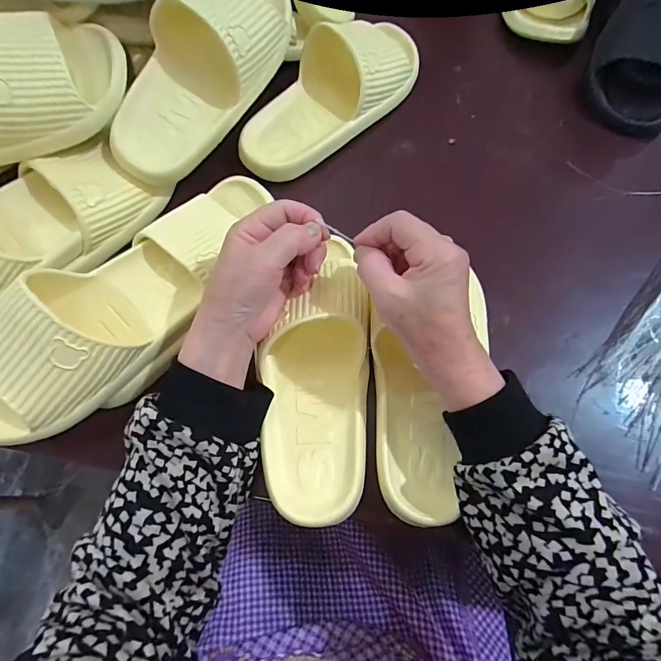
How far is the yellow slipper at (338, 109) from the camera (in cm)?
44.7
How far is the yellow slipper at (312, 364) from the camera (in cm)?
33.7
